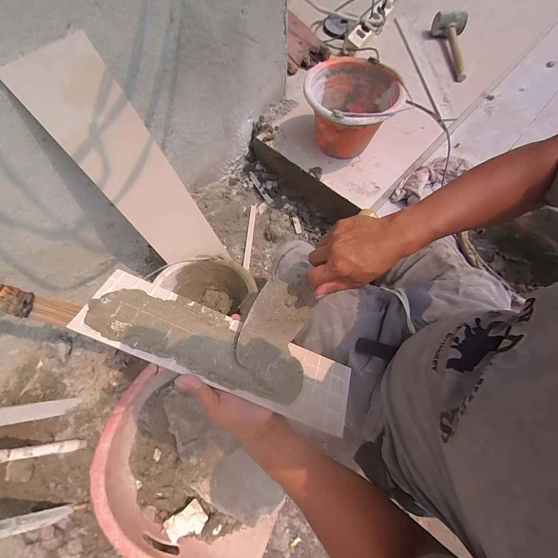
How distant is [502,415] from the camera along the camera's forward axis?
0.653 ft

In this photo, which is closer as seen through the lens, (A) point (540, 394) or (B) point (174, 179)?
(A) point (540, 394)

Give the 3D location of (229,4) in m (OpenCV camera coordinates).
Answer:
(-0.106, -0.587, 0.559)

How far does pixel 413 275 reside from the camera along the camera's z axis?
56.6cm

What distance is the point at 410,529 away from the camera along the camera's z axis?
0.29 metres

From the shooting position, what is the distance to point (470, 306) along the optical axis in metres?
0.47

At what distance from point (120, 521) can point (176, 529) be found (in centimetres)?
11.0

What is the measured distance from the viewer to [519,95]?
0.99 meters

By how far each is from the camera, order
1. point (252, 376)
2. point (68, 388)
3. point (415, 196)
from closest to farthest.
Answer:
point (252, 376)
point (68, 388)
point (415, 196)

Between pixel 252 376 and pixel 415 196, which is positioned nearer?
pixel 252 376

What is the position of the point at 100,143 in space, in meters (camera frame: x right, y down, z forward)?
(-0.332, -0.252, 0.487)

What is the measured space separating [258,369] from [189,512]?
427mm

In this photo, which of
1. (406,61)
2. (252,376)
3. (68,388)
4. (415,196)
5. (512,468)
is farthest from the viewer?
(406,61)

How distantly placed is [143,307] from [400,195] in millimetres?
789

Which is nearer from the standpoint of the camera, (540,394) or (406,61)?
(540,394)

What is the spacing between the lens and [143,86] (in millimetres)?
550

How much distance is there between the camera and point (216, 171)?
86.7 cm

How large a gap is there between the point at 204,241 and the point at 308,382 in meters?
0.47

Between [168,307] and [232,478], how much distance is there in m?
0.41

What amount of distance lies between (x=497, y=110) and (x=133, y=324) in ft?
4.53

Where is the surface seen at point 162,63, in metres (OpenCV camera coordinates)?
(-0.244, -0.451, 0.548)

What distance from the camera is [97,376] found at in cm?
69.1

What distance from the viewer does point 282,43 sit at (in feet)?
2.37
